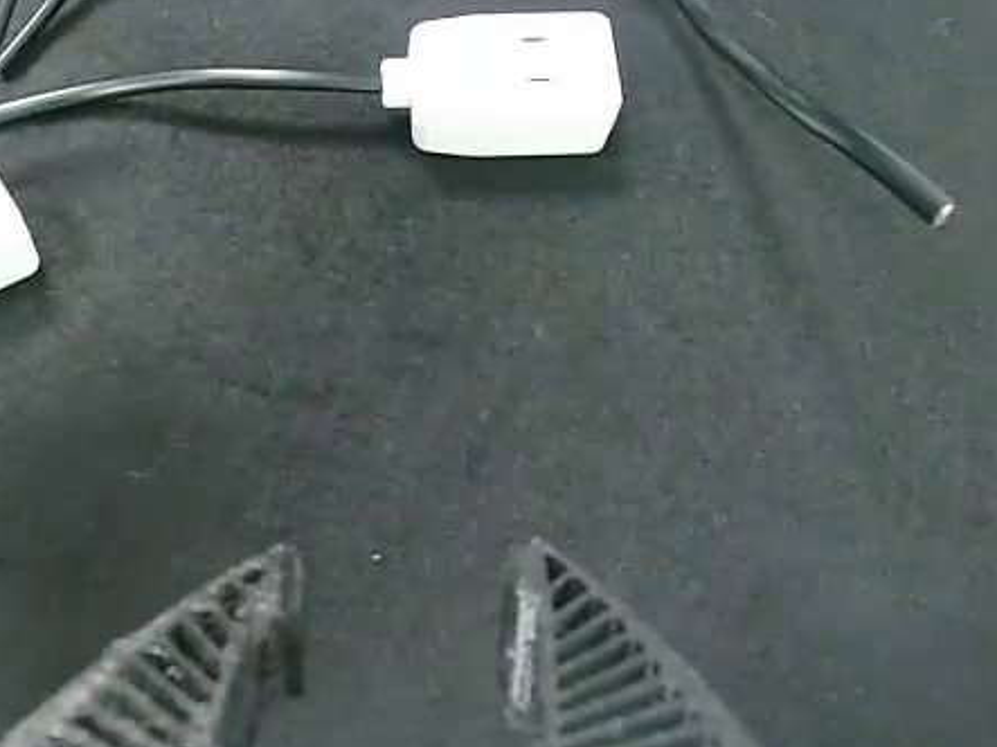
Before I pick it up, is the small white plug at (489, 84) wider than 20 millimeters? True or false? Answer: True
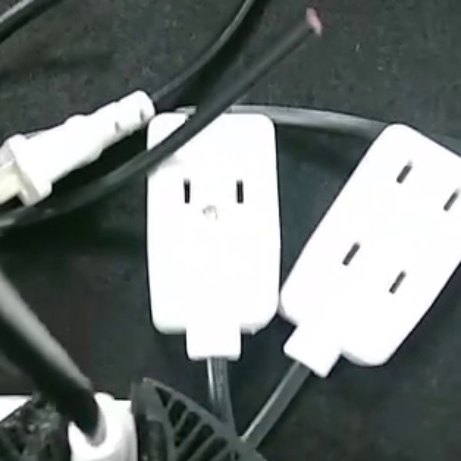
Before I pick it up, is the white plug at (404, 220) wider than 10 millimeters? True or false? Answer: True
